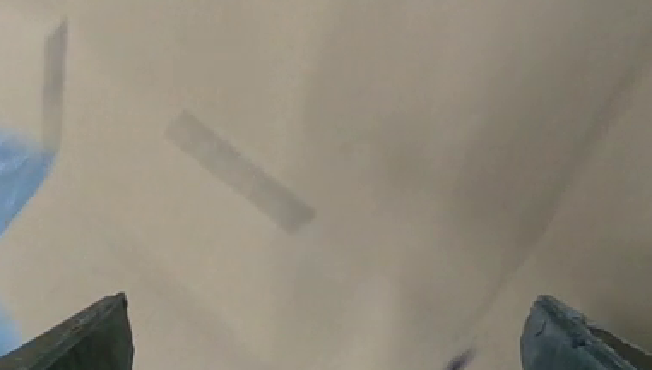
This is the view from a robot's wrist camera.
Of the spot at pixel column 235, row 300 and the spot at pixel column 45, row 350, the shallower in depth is the spot at pixel column 45, row 350.
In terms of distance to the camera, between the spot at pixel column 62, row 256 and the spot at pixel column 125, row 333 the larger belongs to the spot at pixel column 62, row 256.
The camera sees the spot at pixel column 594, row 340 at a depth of 0.11 meters.
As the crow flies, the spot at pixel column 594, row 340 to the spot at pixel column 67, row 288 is 0.24 meters.
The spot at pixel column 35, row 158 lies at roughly 0.31 meters from the camera.
